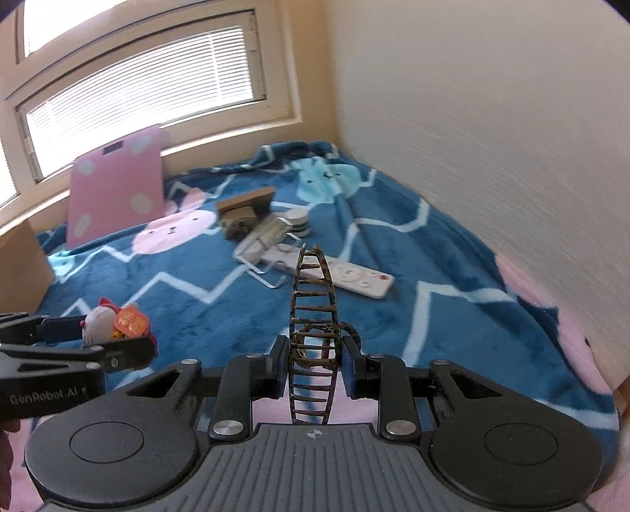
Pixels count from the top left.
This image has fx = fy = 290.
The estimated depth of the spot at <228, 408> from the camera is 6.5 cm.
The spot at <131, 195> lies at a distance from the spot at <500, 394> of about 64.7 cm.
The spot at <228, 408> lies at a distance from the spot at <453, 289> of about 27.0 cm.
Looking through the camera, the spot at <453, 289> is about 27.8 cm away.
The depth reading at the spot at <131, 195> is 51.0 cm.
